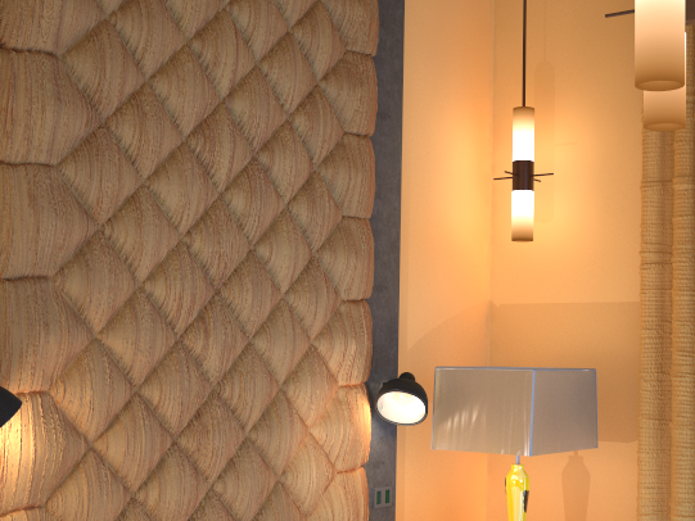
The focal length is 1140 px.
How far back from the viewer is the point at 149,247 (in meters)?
3.25

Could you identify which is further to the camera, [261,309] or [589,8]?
[589,8]

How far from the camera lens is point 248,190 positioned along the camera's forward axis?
3569mm

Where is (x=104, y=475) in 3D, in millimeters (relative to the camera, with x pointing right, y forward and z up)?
(-648, 3113, -578)

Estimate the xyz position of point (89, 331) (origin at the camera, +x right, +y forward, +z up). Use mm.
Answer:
(-688, 3114, -192)

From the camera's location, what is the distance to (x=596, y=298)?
447 cm

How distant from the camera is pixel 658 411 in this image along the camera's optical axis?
4.09 m

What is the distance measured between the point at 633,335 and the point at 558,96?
104cm

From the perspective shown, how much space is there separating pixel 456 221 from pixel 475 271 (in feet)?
0.81

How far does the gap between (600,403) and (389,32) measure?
5.42 ft

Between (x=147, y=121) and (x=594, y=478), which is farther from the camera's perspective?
(x=594, y=478)

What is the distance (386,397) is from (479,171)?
1191 millimetres

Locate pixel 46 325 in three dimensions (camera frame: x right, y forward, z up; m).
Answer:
(-0.76, 2.97, -0.17)

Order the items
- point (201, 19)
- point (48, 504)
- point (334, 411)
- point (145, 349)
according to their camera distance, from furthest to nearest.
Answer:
1. point (334, 411)
2. point (201, 19)
3. point (145, 349)
4. point (48, 504)

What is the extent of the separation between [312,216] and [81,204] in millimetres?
900

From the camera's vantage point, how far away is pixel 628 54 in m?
4.47

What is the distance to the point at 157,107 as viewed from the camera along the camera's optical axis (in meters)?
3.31

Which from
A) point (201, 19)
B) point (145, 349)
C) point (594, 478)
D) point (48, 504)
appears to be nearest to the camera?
point (48, 504)

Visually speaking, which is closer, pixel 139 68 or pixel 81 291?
pixel 81 291

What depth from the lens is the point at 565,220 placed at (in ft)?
15.1

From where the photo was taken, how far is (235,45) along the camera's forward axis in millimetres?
3538

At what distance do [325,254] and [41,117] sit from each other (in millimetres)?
1175

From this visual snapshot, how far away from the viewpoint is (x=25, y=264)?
2.96 m
